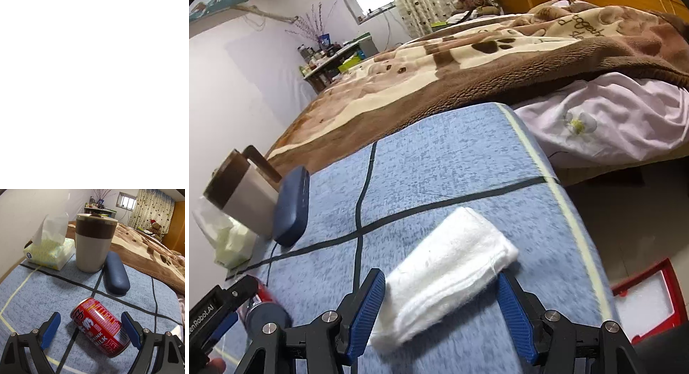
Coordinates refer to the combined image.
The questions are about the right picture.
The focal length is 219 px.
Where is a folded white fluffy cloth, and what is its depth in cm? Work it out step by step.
Position in the image: (448, 272)
Endpoints: (406, 257), (454, 310)
Span in pixels = sqrt((454 - 406)^2 + (310 - 257)^2) = 72 px
Real span: about 4.1 cm
Distance = focal length * real span / span in pixels = 219 * 4.1 / 72 = 12.5 cm
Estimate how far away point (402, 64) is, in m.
0.679
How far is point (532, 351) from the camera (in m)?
0.061
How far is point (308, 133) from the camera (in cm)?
60.4
